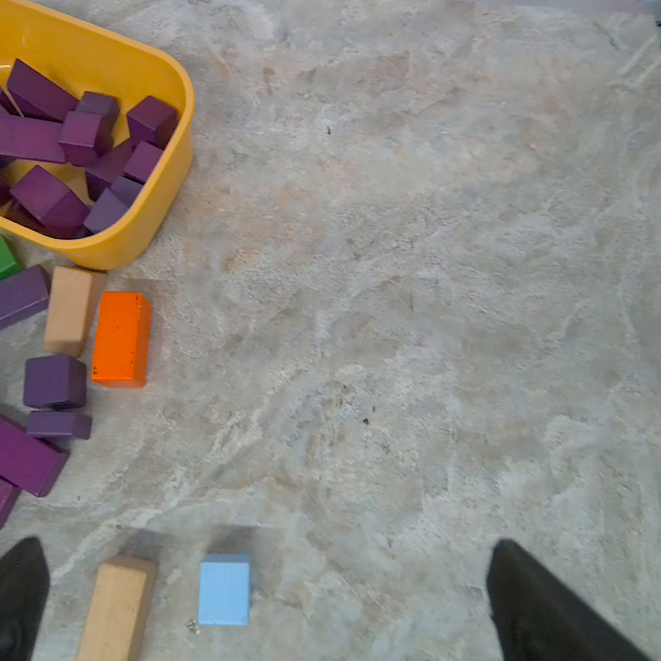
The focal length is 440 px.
After a forward step of 10cm, would the gripper's fingertips sit beyond the purple cube located at x=40, y=96? (yes/no)
Answer:
no
Does shifting the purple cube located at x=40, y=96 leftward increase its distance from the gripper? (yes/no)
Answer:
yes
